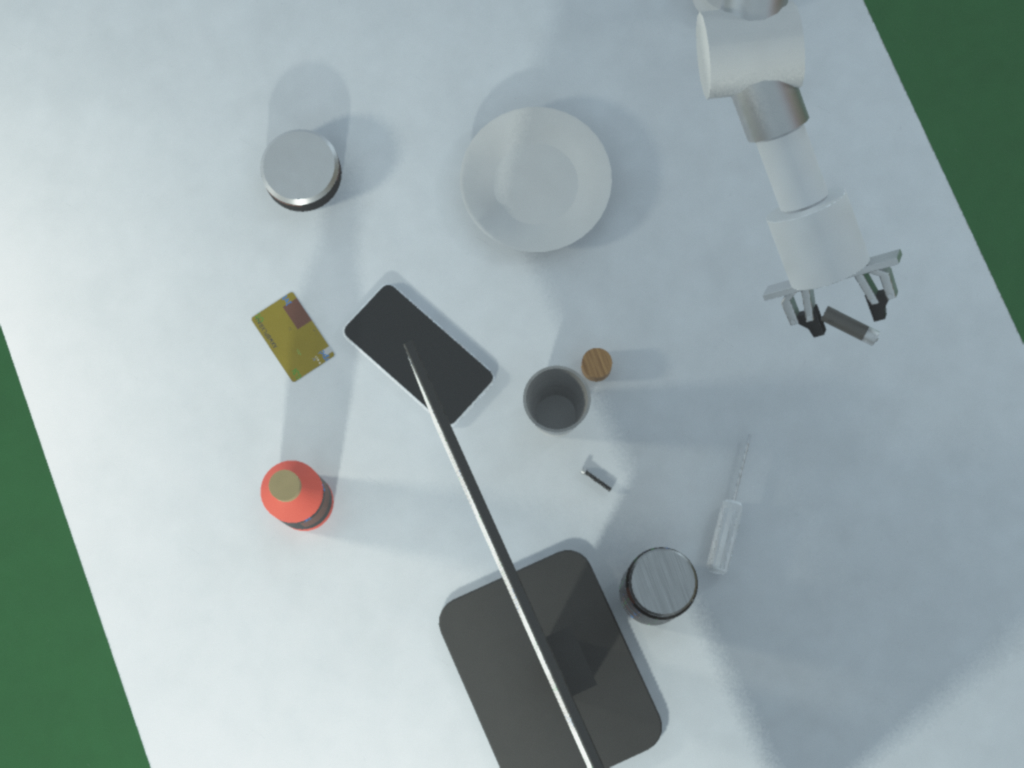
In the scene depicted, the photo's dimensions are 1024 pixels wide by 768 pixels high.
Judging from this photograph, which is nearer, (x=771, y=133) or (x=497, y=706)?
(x=771, y=133)

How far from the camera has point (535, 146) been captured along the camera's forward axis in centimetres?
175.8

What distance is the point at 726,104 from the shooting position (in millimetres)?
1768

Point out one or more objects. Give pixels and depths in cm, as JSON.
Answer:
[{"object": "bottle", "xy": [297, 495], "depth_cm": 156.0}, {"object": "can", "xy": [301, 170], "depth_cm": 172.5}]

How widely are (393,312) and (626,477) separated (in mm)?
305

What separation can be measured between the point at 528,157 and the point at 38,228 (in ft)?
1.774

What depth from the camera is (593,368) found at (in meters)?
1.691

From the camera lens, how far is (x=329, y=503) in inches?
65.31

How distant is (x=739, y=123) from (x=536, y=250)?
269mm

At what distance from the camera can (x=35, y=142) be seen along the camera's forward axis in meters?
1.773

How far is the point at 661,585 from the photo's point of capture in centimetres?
152.1

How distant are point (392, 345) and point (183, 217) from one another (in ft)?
0.897

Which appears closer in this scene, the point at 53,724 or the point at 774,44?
the point at 774,44

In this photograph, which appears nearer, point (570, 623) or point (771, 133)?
point (771, 133)

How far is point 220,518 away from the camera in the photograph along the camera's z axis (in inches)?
66.54

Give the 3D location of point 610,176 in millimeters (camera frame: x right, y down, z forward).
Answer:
(106, -224, 1733)

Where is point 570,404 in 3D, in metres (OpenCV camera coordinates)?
(0.062, 0.022, 1.703)

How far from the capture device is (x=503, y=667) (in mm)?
1646
